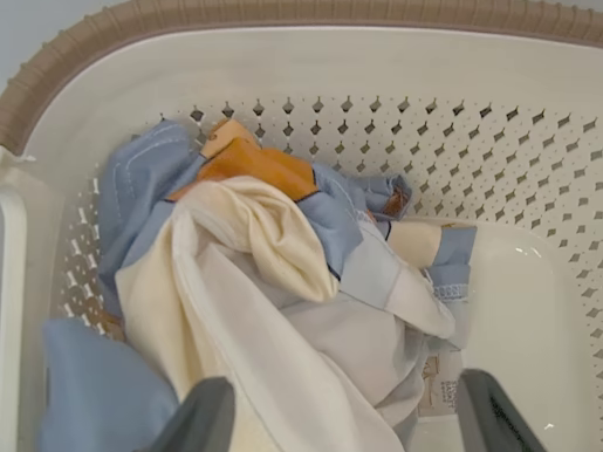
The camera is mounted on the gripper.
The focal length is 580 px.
Q1. How far would I have to move to get from the surface at <391, 324> to the surface at <307, 435> in a straight line, in mm?
A1. 77 millimeters

Q2. How much distance separates the camera from the surface at <377, 50>, in mm?
A2. 221 millimeters

Q3. Is the surface at <562, 116> farther from the camera than the surface at <176, 285>, or is it the other way around?
A3. the surface at <562, 116>

Q4. the depth at the surface at <391, 324>, in mm?
A4. 232 millimeters

Q5. Which one is less deep in the scene, the surface at <315, 8> or the surface at <307, 435>?
A5. the surface at <307, 435>

Q6. Depth of the surface at <500, 294> from the viewer, in mm?
A6. 317 millimeters

Q7. how far apart the surface at <562, 116> and the surface at <500, 294>
Report lengths in mm.
A7. 111 millimeters

